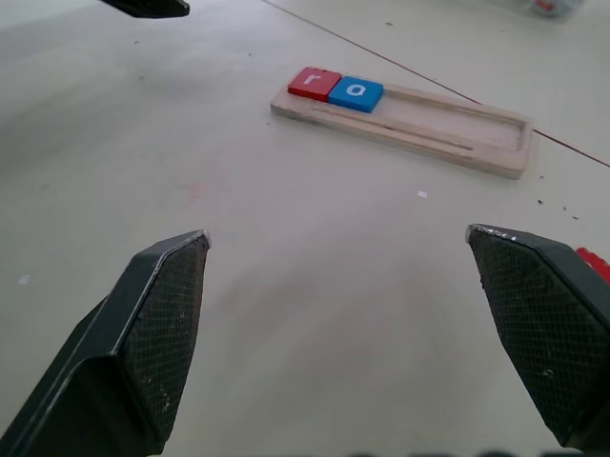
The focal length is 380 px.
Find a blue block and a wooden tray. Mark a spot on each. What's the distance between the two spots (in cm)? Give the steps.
Blue block: at (353, 92), depth ≈ 26.1 cm
Wooden tray: at (467, 133), depth ≈ 23.7 cm
Gap across the image ≈ 7.7 cm
Depth gap = 26.1 − 23.7 = 2.4 cm
Distance = √(gap across the image² + depth gap²) = √(7.7² + 2.4²) = 8.1 cm
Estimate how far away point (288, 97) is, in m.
0.270
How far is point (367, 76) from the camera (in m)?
0.285
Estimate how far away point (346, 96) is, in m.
0.257
